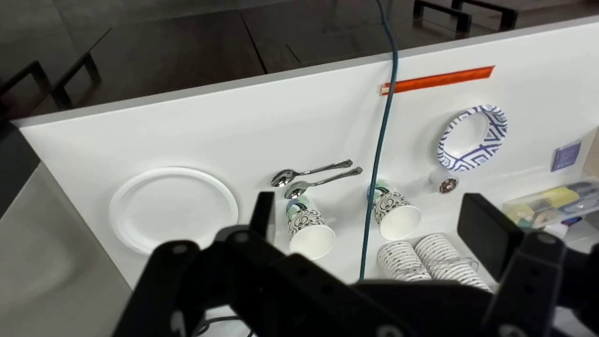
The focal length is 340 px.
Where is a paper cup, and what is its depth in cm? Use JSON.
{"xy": [310, 233], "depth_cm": 61.4}
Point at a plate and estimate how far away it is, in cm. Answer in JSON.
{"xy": [473, 137], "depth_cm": 71.5}
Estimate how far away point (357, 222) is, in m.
0.787
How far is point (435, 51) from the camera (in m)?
0.595
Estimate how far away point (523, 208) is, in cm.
86.1
